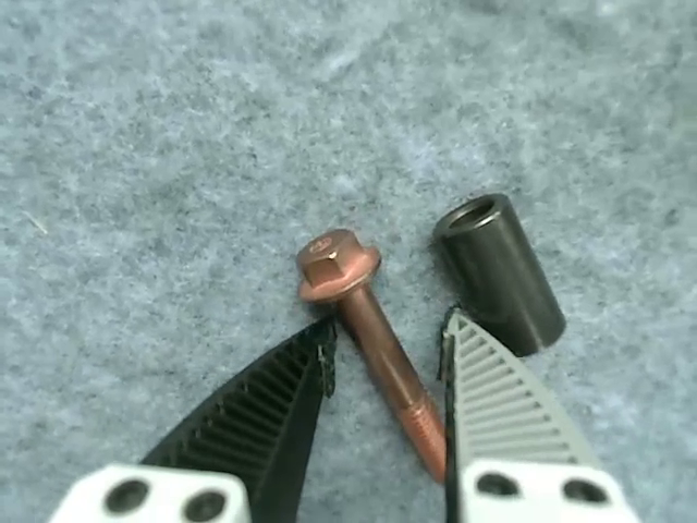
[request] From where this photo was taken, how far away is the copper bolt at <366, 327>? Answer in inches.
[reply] Around 4.4 inches
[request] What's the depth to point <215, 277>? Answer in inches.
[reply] Around 4.6 inches
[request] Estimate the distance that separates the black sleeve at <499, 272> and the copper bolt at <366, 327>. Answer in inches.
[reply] Around 1.3 inches
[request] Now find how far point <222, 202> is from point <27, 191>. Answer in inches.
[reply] Around 1.7 inches
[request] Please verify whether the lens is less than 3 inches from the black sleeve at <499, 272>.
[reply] No
